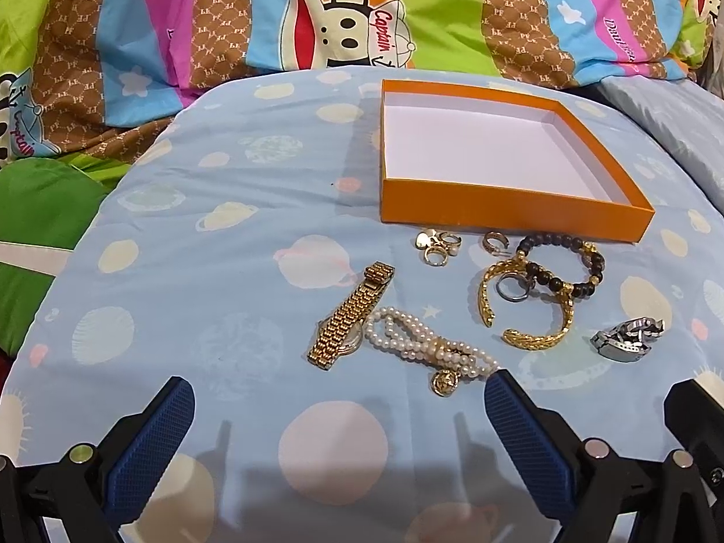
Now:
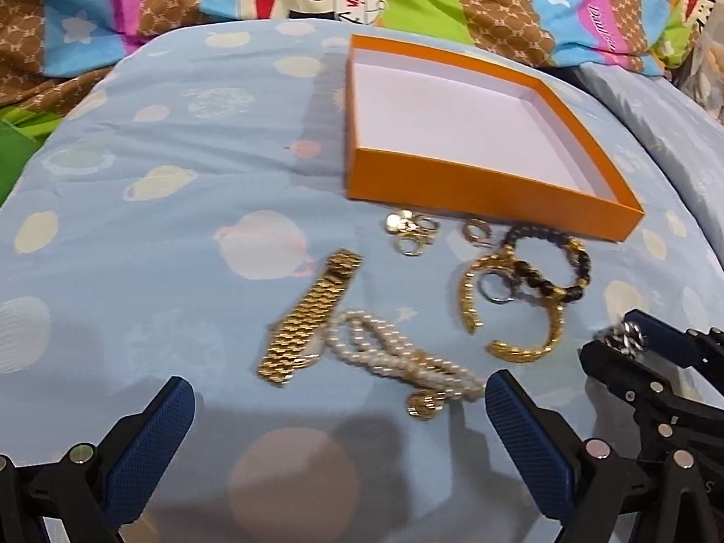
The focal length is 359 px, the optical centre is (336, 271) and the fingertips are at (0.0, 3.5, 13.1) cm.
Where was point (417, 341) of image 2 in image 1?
[439, 331]
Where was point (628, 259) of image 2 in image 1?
[645, 258]
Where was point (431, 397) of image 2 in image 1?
[450, 376]
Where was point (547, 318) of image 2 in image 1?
[560, 312]
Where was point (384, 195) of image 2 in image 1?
[413, 217]
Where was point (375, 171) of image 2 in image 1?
[403, 197]
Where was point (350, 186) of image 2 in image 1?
[383, 211]
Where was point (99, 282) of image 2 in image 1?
[177, 294]
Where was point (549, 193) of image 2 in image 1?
[561, 203]
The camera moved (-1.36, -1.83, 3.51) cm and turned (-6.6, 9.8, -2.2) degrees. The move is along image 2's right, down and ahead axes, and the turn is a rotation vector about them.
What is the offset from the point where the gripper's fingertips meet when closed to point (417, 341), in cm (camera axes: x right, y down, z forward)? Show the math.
In image 1: (439, 331)
Lens distortion: small
Without the rotation = (439, 331) rotated by (6.6, -9.8, 2.2) degrees = (373, 290)
Shift in y = 290 - 341 = -51 px
Pixels from centre = 290 - 271 = 19 px
Depth = (focal length * move down - pixels from centre * move ahead) / shift = (359 * (-1.83) - 19 * 3.51) / (-51) = (-656.97 - 66.69) / (-51) = -723.66 / (-51) = 14.2 cm
Right of the camera ~ 3.3 cm
Down from the camera ~ 2.9 cm
Offset = (right, down, depth) - fingertips = (3.3, 2.9, 14.2) - (0.0, 3.5, 13.1) = (3.3, -0.6, 1.1) cm
Between the fingers? maybe
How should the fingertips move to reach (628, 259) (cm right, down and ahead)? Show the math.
In image 1: (645, 258)
Lens distortion: too large to triangulate
Estimated depth ~ 19.5 cm
Right of the camera ~ 21.1 cm
Down from the camera ~ -0.8 cm
Offset = (right, down, depth) - fingertips = (21.1, -0.8, 19.5) - (0.0, 3.5, 13.1) = (21.1, -4.3, 6.4) cm
Between the fingers? no
